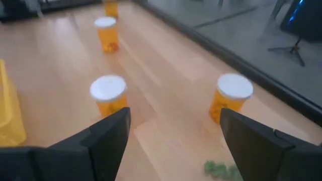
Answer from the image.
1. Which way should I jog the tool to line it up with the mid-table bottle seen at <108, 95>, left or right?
left
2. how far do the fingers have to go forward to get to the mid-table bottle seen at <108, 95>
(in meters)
0.085 m
